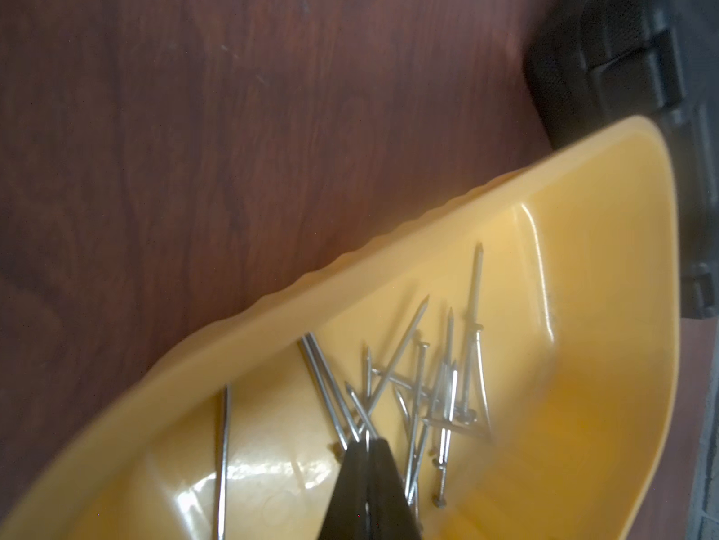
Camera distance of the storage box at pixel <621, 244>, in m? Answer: 0.155m
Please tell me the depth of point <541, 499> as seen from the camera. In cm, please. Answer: 14.4cm
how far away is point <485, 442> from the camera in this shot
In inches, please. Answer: 6.8in
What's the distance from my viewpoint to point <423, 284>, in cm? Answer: 14.4cm
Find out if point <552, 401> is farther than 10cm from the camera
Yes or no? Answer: yes
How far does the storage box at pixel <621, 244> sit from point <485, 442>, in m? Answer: 0.126m
